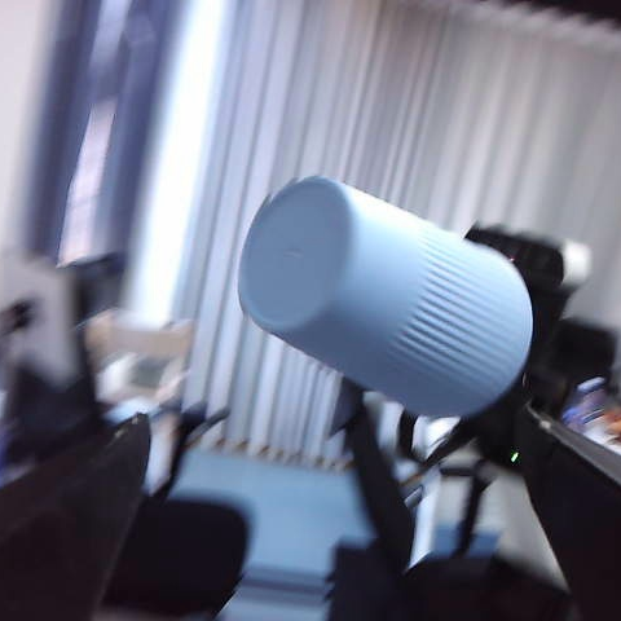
Q: What's your best estimate of how long the ribbed blue plastic cup is?
(A) 5.2 in
(B) 2.4 in
A: A
Q: Quick one: is the ribbed blue plastic cup under 4.5 in wide?
(A) Yes
(B) No
A: A
